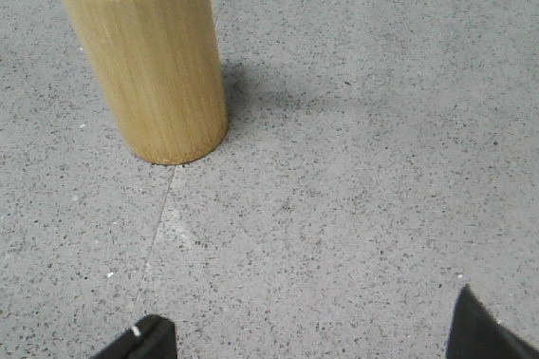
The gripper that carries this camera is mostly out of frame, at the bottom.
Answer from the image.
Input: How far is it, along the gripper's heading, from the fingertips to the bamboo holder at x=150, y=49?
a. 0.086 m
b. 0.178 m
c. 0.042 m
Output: b
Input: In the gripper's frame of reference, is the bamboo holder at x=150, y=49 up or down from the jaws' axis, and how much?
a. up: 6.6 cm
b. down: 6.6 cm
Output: a
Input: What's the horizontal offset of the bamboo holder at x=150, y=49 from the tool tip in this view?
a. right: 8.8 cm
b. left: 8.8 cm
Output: b
